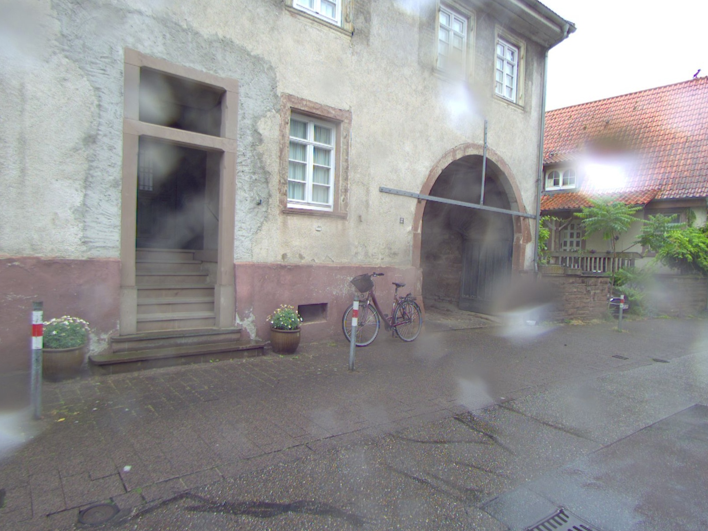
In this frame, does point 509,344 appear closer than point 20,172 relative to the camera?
No

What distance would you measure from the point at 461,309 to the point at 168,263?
309 inches

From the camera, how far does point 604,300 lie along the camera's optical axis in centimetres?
1326

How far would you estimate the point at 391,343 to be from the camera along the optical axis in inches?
299

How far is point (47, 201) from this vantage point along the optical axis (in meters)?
4.68

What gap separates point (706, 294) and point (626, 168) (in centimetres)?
608

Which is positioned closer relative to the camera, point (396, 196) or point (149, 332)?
point (149, 332)

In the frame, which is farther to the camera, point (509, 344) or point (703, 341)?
point (703, 341)

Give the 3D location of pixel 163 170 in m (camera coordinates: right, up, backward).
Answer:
(-3.23, 1.54, -7.24)

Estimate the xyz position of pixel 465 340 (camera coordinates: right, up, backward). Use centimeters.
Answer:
(197, -129, -790)

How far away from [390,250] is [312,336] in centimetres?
225

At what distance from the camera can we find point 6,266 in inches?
171

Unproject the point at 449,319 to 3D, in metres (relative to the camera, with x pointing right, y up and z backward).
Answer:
(2.22, -1.21, -10.39)

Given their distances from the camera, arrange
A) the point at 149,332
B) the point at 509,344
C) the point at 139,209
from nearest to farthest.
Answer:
the point at 149,332, the point at 139,209, the point at 509,344

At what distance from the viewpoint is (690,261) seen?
16245 millimetres

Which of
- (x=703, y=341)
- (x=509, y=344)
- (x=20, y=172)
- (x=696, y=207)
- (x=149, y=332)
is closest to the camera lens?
(x=20, y=172)

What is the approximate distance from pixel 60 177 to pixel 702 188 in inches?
808

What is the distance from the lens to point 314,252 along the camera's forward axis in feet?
23.1

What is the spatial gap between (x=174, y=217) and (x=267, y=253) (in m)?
2.09

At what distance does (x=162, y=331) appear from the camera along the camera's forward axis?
5.60 meters

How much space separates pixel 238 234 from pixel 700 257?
16631 millimetres

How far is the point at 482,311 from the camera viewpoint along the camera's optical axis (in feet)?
38.3

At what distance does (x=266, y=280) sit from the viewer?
644 centimetres
